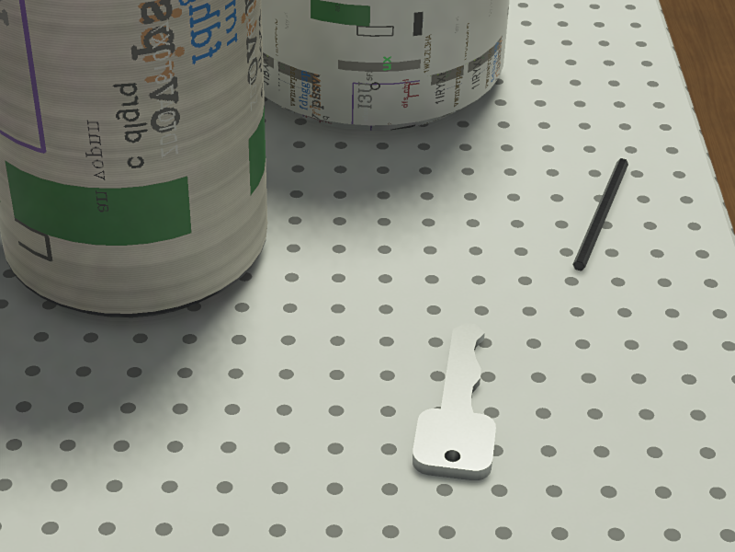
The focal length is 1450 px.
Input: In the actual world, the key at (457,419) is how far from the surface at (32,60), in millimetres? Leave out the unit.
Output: 133
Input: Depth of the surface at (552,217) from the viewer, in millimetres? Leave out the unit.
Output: 426
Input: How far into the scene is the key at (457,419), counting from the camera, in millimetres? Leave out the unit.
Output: 356
